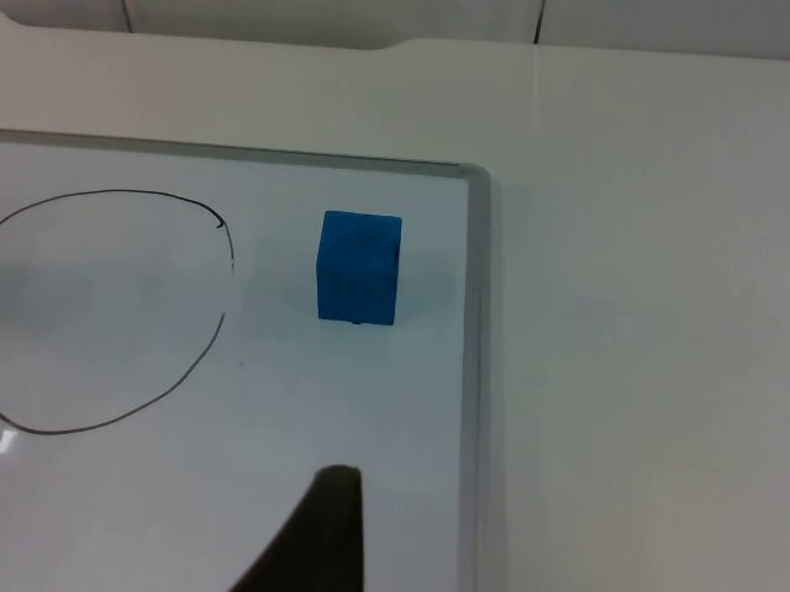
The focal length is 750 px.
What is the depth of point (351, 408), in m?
0.437
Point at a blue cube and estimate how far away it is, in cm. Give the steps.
Position in the image: (358, 267)
Opposite edges: (352, 322), (362, 214)
Size in pixels = sqrt((362 - 352)^2 + (322 - 214)^2) = 108 px
True size: about 6.8 cm
Distance = focal length * true size / size in pixels = 750 * 6.8 / 108 = 47.2 cm
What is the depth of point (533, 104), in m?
0.649
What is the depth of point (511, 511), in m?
0.402
